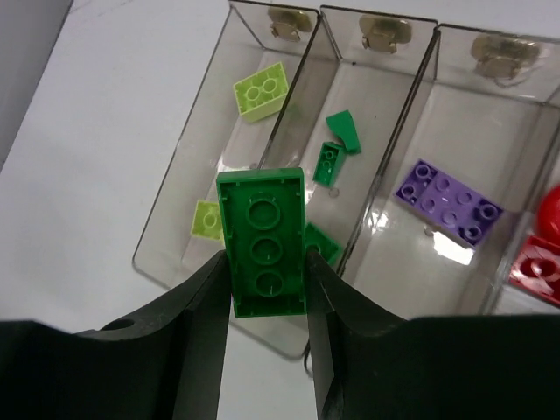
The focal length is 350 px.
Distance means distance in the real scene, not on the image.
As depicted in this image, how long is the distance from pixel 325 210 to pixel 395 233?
0.186 ft

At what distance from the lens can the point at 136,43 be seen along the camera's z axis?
0.392 m

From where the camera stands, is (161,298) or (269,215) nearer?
(161,298)

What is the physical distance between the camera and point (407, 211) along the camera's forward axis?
0.258 meters

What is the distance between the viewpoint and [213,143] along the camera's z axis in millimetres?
310

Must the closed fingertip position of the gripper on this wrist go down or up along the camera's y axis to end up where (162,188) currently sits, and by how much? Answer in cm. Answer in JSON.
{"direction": "up", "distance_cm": 3.8}

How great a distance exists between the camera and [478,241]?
22.0 centimetres

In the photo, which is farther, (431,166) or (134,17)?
(134,17)

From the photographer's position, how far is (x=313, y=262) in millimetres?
123

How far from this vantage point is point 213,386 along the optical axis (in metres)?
0.104

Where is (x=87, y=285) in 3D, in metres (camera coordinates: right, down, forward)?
(-0.210, 0.079, 0.370)

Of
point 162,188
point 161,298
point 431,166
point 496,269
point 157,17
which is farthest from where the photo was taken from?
point 157,17

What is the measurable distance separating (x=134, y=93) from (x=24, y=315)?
0.290 meters

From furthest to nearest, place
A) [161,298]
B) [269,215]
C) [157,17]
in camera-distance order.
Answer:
[157,17], [269,215], [161,298]

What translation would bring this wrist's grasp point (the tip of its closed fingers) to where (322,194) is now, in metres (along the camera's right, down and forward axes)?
(0.039, -0.034, 0.136)

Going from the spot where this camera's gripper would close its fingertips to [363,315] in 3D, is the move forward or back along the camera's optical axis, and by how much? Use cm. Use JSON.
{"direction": "back", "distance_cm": 7.1}

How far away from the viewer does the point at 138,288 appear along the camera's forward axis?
344 millimetres

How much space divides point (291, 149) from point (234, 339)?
0.553 feet

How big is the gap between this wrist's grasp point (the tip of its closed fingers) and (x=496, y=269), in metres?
0.127

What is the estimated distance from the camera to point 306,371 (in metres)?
0.272

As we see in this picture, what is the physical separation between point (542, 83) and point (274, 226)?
8.12 inches

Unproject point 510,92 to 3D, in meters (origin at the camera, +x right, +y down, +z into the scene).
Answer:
(0.159, -0.083, 0.237)

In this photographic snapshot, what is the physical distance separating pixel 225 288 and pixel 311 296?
3.1 centimetres

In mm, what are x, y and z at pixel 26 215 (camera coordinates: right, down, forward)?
(-316, 4, 424)

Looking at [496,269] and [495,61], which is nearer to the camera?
[496,269]

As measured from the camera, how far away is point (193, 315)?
83mm

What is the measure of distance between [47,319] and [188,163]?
26.5 cm
